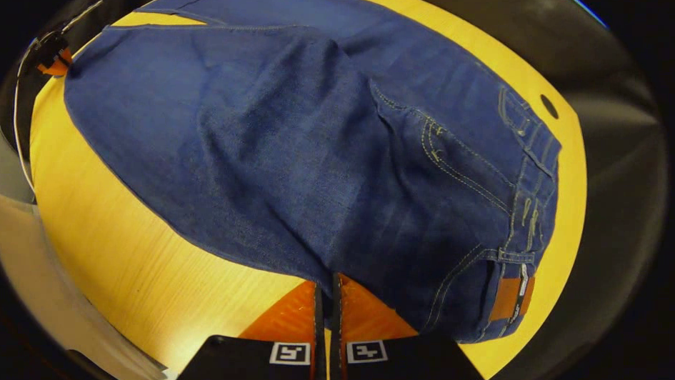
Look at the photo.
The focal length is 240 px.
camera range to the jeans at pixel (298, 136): 0.153 m
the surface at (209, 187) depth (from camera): 0.138 m
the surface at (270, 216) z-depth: 0.144 m
